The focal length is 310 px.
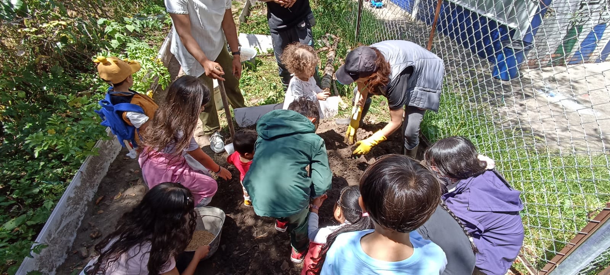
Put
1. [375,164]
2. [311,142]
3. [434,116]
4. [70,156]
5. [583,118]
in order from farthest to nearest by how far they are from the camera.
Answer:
[583,118], [434,116], [70,156], [311,142], [375,164]

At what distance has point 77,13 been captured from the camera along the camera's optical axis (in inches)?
175

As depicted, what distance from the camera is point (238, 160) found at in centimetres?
244

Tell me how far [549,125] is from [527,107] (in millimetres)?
340

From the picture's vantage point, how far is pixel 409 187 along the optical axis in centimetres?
110

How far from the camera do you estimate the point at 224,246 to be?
2381 millimetres

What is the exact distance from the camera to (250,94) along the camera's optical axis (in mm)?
4109

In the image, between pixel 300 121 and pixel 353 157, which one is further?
pixel 353 157

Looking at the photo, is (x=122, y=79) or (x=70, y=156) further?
(x=70, y=156)

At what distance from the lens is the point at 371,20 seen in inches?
183

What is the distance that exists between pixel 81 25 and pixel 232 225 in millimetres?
3693

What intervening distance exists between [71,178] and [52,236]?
64 centimetres

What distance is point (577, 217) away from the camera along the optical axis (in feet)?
8.05

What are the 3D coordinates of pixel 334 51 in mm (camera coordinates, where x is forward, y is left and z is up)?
(4656, -449, 1300)

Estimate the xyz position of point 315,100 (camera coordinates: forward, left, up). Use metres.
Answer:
(2.90, -0.10, 0.35)

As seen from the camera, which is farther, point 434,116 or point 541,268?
point 434,116

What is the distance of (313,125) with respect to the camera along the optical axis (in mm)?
2000

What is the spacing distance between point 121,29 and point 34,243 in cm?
348

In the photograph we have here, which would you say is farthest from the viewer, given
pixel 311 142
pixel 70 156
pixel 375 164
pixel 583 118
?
pixel 583 118

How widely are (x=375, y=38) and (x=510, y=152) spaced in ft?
7.85

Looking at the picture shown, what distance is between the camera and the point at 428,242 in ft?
4.23

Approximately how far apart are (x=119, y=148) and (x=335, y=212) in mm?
2492

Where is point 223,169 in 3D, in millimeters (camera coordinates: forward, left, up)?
(2629, 698, -276)
